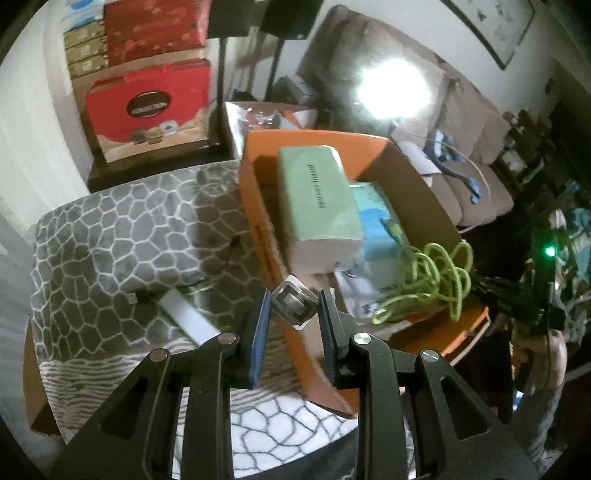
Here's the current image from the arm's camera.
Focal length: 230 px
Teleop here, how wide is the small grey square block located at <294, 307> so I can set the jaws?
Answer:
1.1 in
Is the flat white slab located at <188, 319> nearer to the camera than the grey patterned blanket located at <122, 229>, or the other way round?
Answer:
the flat white slab
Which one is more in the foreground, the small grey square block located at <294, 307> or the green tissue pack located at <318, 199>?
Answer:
the small grey square block
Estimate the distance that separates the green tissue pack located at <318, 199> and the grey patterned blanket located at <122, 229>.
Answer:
9.7 in
